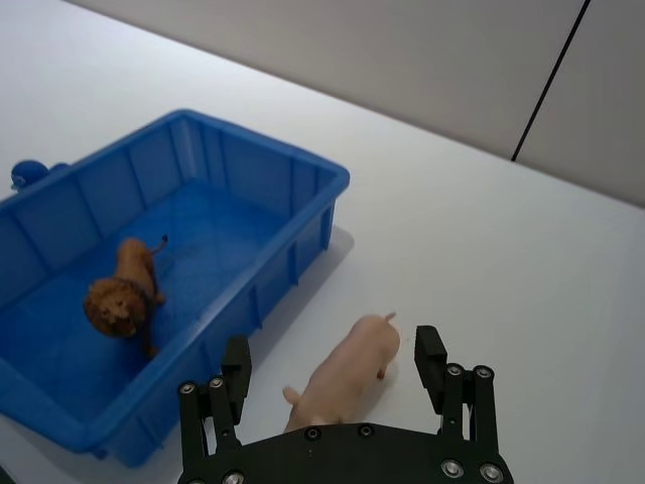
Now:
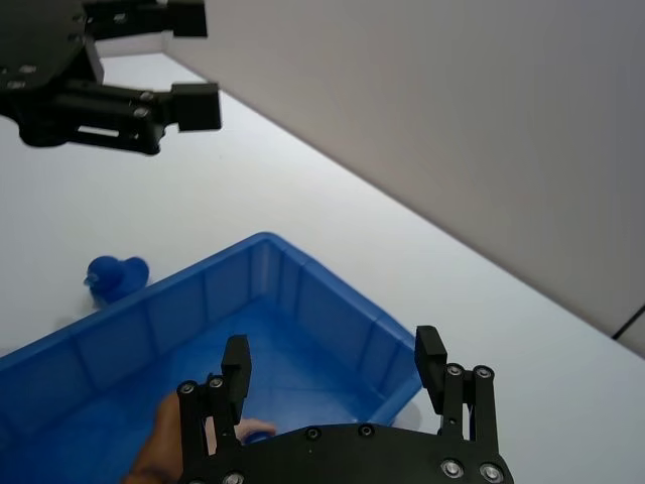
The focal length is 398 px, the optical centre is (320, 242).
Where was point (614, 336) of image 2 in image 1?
[512, 158]
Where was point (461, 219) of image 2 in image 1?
[368, 89]
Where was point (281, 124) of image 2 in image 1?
[183, 43]
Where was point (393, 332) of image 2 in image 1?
[310, 159]
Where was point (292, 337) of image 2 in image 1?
[229, 203]
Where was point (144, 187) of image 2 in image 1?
[53, 116]
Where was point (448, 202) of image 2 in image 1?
[354, 76]
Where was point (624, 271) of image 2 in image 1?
[507, 94]
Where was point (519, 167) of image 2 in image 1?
[406, 21]
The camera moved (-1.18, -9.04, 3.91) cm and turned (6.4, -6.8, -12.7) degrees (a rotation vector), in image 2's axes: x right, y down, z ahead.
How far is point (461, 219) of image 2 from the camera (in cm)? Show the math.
Same point in image 1: (368, 89)
Lens distortion: small
With the camera's turn undone = (368, 89) rotated by (-6.4, 6.8, 12.7) degrees = (442, 154)
Shift in y = 154 - 219 = -65 px
Pixels from centre = 154 - 242 = -88 px
Depth = (focal length * move down - pixels from centre * move ahead) / shift = (398 * (-9.04) - (-88) * 3.91) / (-65) = (-3597.92 - (-344.08)) / (-65) = -3253.84 / (-65) = 50.1 cm
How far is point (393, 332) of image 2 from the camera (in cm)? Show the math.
Same point in image 1: (310, 159)
Lens distortion: small
With the camera's turn undone = (310, 159) rotated by (-6.4, 6.8, 12.7) degrees = (370, 209)
Shift in y = 209 - 332 = -123 px
Pixels from centre = 209 - 242 = -33 px
Depth = (focal length * move down - pixels from centre * move ahead) / shift = (398 * (-9.04) - (-33) * 3.91) / (-123) = (-3597.92 - (-129.03)) / (-123) = -3468.89 / (-123) = 28.2 cm
